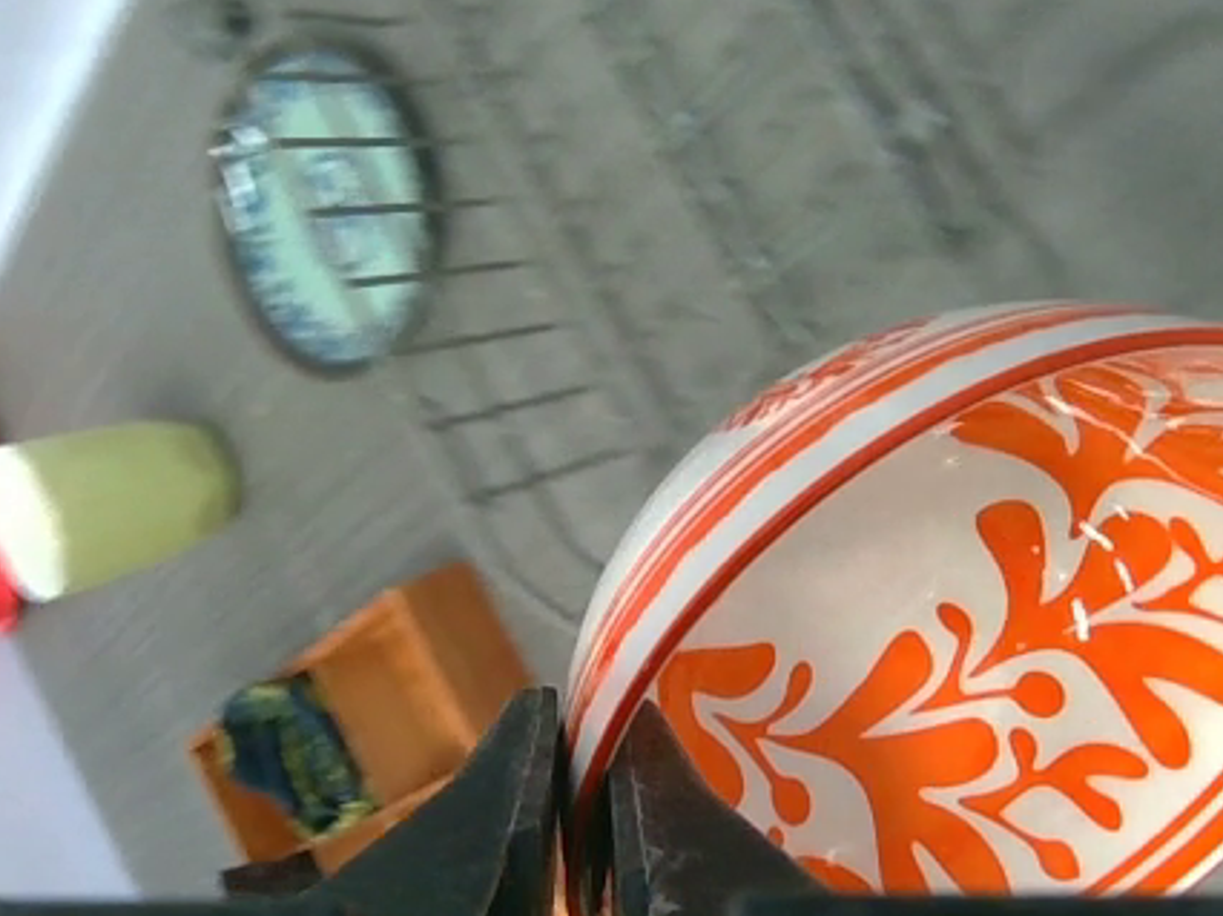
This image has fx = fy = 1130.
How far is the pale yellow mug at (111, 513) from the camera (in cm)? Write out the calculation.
Physical size ≈ 7.9 cm
Edge pixels: (96, 430), (124, 576)
Size in the image = sqrt((124 - 96)^2 + (576 - 430)^2) = 149 px
Distance = focal length * physical size / size in the image = 1130 * 7.9 / 149 = 59.9 cm
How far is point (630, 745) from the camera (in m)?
0.118
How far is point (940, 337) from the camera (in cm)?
12.3
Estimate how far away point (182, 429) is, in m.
0.636
